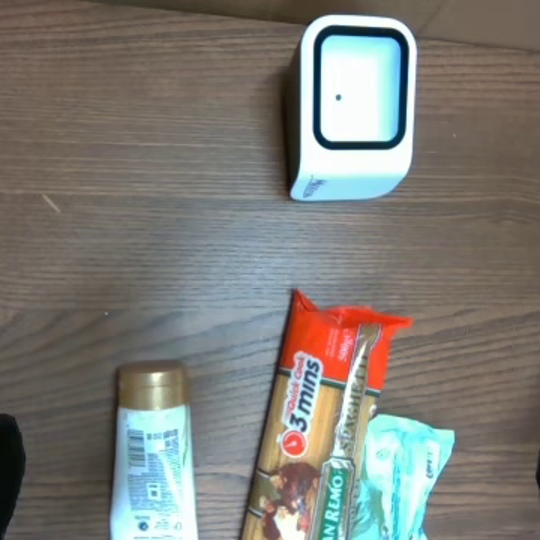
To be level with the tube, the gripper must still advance 16.2cm.
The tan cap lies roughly 25.7cm from the fingertips.
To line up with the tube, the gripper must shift left.
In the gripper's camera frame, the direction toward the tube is down.
